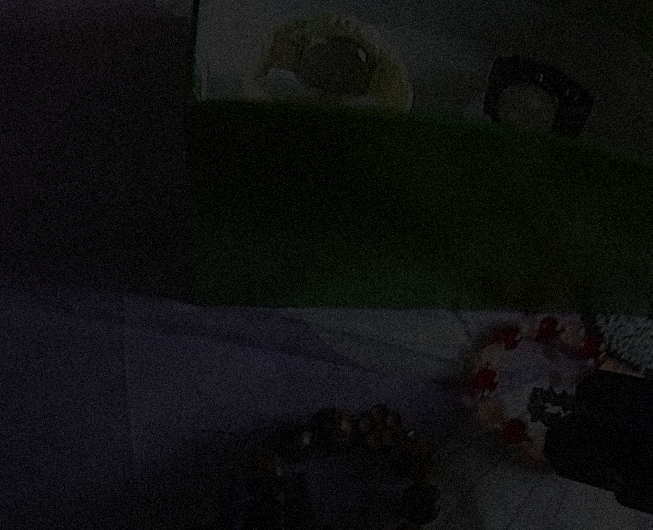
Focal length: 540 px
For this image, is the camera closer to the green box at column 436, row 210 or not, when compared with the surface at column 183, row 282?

yes

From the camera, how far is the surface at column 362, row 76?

roughly 22 centimeters

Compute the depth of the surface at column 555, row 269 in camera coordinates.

roughly 16 centimeters

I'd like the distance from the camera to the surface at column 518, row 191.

roughly 13 centimeters

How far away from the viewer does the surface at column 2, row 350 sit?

roughly 13 centimeters

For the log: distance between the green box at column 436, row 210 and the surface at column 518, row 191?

roughly 2 centimeters

